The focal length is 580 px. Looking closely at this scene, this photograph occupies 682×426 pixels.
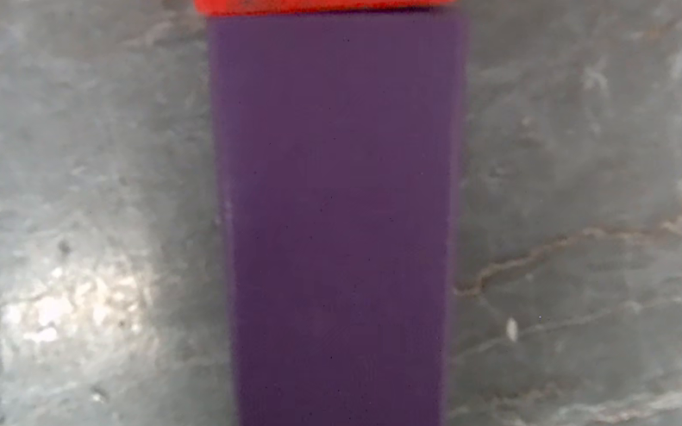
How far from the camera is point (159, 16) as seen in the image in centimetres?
7.5

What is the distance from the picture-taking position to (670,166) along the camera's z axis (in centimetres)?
8.7

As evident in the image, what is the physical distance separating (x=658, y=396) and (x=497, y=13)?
0.229 feet

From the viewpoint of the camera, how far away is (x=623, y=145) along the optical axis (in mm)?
86

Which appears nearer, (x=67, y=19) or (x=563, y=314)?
(x=67, y=19)

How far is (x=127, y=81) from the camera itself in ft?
0.26

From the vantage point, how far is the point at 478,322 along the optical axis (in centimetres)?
9.6

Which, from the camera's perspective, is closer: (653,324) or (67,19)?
(67,19)

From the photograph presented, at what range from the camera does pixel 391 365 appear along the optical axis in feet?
0.26

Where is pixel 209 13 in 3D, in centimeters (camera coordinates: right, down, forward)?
(-1.4, -2.0, 6.2)

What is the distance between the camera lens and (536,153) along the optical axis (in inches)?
3.36

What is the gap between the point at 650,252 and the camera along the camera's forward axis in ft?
0.30

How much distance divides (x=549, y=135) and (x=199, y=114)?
0.05 meters

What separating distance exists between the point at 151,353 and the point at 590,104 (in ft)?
0.25

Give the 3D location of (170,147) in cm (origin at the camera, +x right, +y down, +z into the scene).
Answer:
(-2.4, -0.9, 8.2)

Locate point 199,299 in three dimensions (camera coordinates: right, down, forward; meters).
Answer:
(-0.022, 0.012, 0.091)

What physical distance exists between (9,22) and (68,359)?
48 mm

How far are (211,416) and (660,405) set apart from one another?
77 millimetres

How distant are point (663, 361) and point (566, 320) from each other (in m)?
0.02

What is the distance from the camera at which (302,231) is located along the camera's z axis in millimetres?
71
